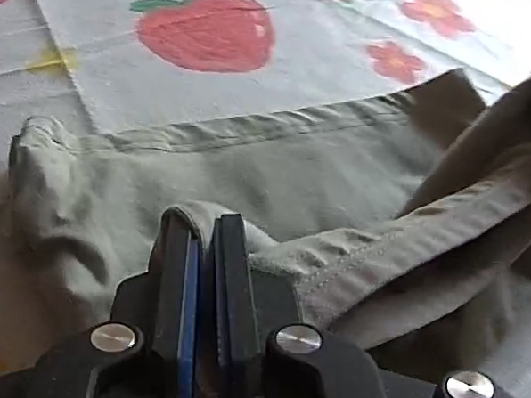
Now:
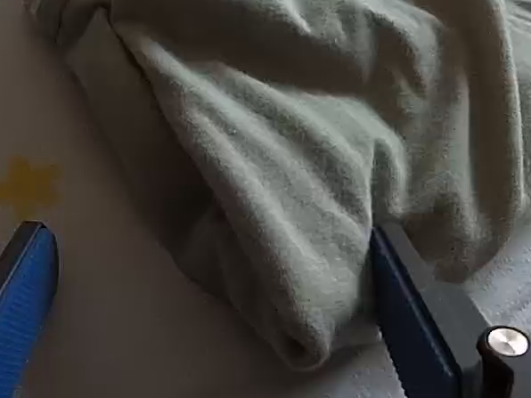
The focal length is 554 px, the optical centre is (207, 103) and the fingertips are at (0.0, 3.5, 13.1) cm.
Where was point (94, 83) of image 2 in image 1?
[54, 311]
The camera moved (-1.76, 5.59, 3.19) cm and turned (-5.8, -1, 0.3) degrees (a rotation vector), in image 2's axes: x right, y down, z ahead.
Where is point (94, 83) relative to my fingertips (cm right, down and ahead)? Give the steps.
Match in image 1: (54, 311)
Lens distortion: too large to triangulate
Depth: about 14.3 cm
Right of the camera = (x - centre x) * depth / focal length = (94 - 207) * 14.3 / 554 = -2.9 cm
Down from the camera = (y - centre y) * depth / focal length = (83 - 103) * 14.3 / 554 = -0.5 cm
Offset = (right, down, depth) - fingertips = (-2.9, -0.5, 14.3) - (0.0, 3.5, 13.1) = (-2.9, -4.0, 1.2) cm
Between the fingers? no
